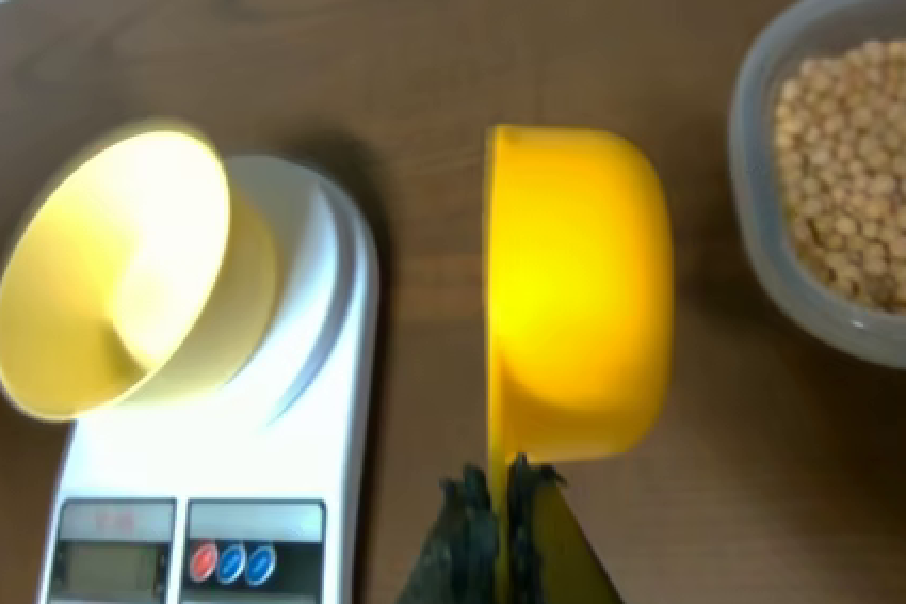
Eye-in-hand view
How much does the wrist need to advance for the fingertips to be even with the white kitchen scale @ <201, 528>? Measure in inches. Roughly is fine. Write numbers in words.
Six inches.
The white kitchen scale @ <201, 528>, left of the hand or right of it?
Left.
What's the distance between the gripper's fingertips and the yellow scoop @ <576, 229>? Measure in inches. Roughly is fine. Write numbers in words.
Two inches.
